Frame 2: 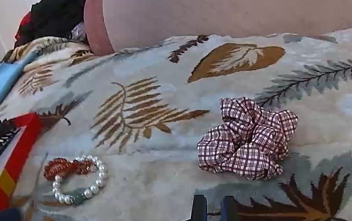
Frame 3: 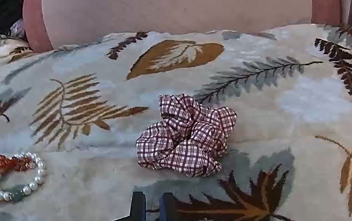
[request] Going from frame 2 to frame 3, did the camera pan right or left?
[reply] right
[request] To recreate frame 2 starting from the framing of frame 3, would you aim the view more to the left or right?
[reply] left
